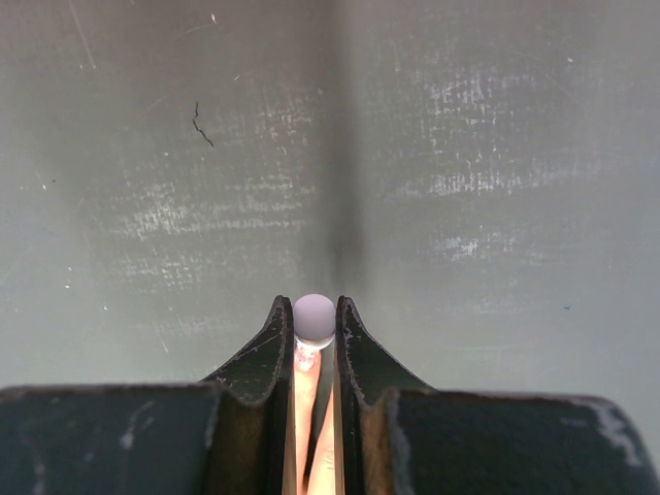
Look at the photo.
[request] Of the surface at [314, 44] and the surface at [134, 272], which sits deeper in the scene?
[reply] The surface at [134, 272].
[request] Depth of the surface at [425, 120] from the viewer? In metres, please.
[reply] About 0.145 m.
[request] Please compare the surface at [29, 151] and the surface at [68, 348] and say which is nearer to the camera.
[reply] The surface at [29, 151].
[request] What depth would a depth sensor at the camera report for the surface at [79, 362]? In metres, please.
[reply] About 0.207 m.
[request] What's the length of the vector from the surface at [143, 335] to the surface at [134, 272]? In metres, please.
[reply] About 0.035 m.
[request] Estimate depth: the surface at [143, 335]. In metres, please.
[reply] About 0.196 m.
[request] The surface at [425, 120] from the surface at [79, 362], distance? In metres, please.
[reply] About 0.204 m.
